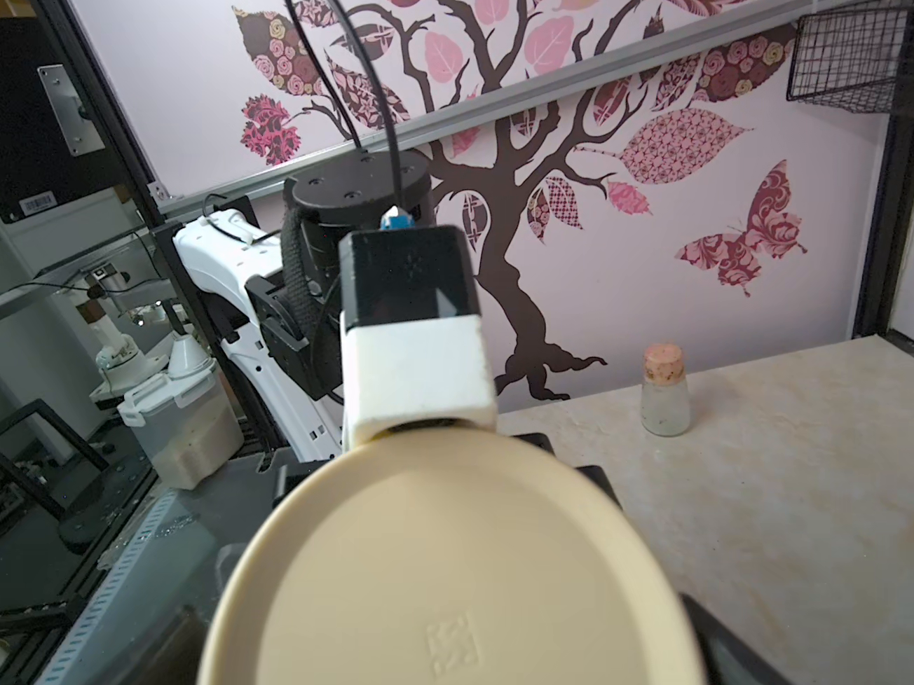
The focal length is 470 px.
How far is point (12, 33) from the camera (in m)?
0.627
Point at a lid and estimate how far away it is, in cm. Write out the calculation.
Location: (451, 642)
Edge pixels: (216, 611), (684, 611)
Size in pixels = 684 - 216 = 468 px
Real size ≈ 7.5 cm
Distance = focal length * real size / size in pixels = 470 * 7.5 / 468 = 7.5 cm
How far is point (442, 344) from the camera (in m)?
0.099
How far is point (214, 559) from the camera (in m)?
0.699
